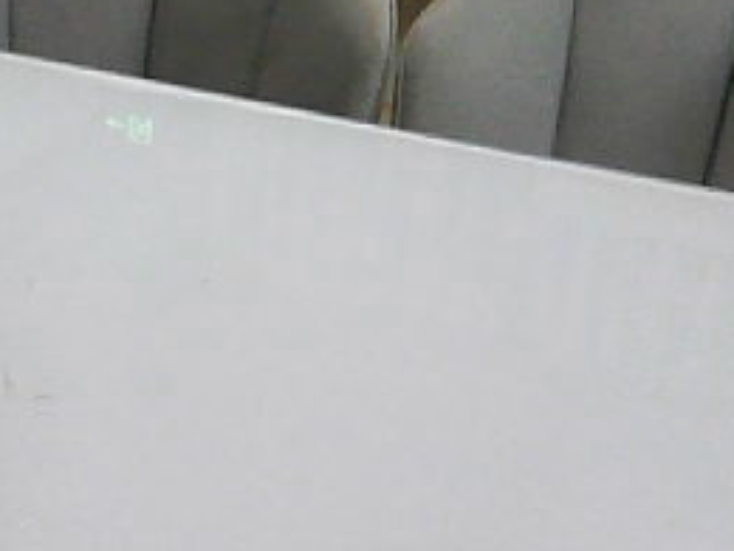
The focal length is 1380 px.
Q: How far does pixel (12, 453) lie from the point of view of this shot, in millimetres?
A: I'd say 526 millimetres.
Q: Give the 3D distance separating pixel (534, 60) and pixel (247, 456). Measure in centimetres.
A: Just about 59.2 centimetres.
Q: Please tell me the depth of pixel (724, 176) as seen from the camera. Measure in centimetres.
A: Depth: 107.2 centimetres.
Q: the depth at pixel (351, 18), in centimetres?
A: Its depth is about 104.1 centimetres.
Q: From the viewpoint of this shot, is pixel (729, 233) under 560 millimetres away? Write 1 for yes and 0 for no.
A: 0
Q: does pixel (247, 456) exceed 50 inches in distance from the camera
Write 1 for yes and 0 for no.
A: 0
